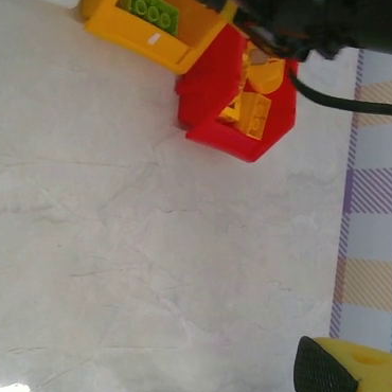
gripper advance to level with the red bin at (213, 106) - 33.2 centimeters
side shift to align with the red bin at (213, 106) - 7.3 centimeters to the right
